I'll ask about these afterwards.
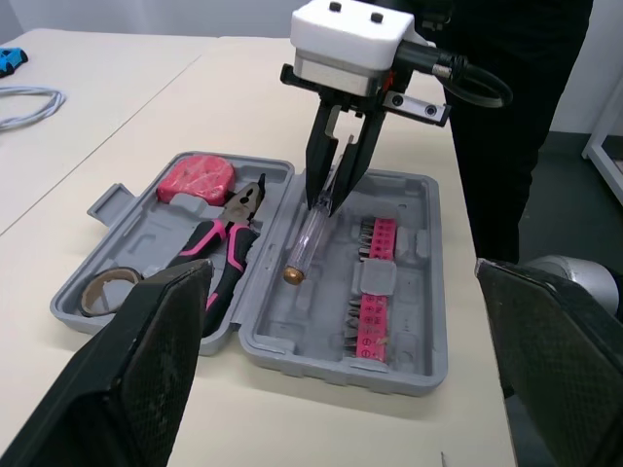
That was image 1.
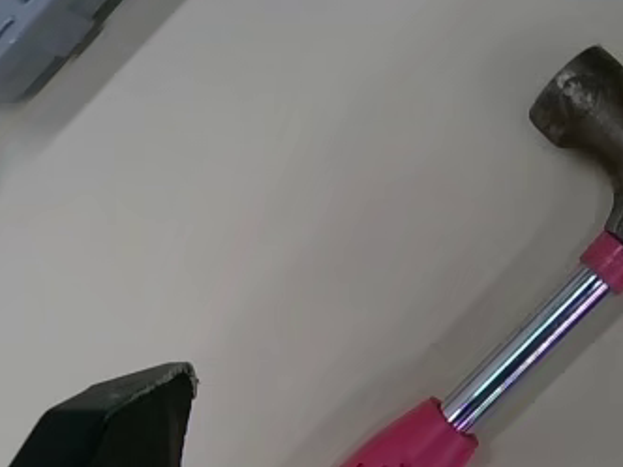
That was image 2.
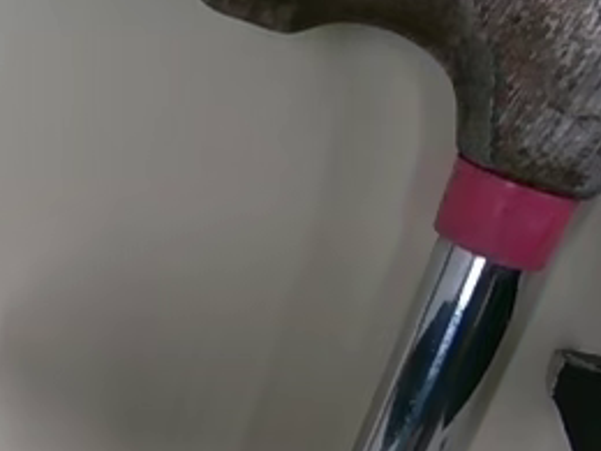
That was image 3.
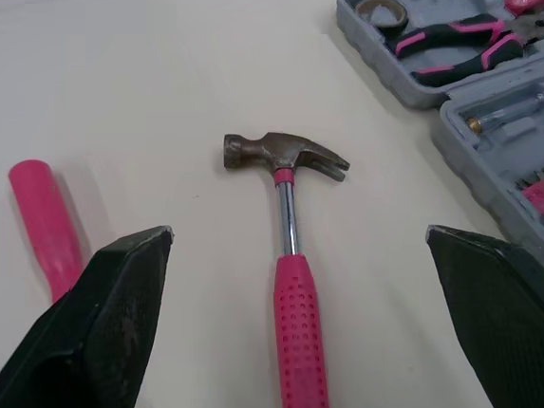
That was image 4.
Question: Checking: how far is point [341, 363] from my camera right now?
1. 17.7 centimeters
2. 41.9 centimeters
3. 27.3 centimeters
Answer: 1. 17.7 centimeters

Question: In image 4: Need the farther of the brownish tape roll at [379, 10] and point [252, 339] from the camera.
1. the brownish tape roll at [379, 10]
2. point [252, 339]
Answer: 1. the brownish tape roll at [379, 10]

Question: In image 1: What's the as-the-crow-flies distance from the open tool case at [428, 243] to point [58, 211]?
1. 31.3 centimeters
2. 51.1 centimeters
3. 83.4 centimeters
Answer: 1. 31.3 centimeters

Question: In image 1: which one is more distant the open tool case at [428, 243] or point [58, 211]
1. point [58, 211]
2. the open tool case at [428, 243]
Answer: 1. point [58, 211]

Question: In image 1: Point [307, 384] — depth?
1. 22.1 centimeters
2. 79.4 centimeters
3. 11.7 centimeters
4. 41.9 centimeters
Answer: 1. 22.1 centimeters

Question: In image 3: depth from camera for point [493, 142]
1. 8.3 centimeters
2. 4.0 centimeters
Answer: 1. 8.3 centimeters

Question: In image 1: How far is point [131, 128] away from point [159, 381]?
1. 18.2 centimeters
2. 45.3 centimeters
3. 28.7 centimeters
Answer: 2. 45.3 centimeters

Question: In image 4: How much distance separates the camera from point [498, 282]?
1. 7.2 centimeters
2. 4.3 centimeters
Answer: 1. 7.2 centimeters

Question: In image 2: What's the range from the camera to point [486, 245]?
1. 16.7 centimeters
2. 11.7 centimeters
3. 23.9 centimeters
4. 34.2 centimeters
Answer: 1. 16.7 centimeters

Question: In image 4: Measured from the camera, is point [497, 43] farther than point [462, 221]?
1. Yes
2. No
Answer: 1. Yes

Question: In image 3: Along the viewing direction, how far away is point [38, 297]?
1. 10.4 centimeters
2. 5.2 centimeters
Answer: 1. 10.4 centimeters

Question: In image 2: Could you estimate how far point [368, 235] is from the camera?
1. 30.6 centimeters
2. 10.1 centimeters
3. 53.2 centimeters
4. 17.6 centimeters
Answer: 4. 17.6 centimeters

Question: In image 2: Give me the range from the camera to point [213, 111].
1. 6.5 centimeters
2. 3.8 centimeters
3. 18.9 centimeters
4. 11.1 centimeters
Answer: 3. 18.9 centimeters

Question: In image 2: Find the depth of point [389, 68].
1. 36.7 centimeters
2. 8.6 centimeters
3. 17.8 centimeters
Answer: 3. 17.8 centimeters

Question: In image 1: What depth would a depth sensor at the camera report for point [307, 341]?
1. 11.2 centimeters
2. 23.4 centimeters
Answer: 2. 23.4 centimeters

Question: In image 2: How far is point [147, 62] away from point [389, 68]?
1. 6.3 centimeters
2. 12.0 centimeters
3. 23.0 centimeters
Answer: 1. 6.3 centimeters

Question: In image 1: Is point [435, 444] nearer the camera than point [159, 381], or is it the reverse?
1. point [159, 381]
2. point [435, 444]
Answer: 1. point [159, 381]

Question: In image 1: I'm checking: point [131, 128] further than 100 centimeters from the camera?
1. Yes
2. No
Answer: 2. No

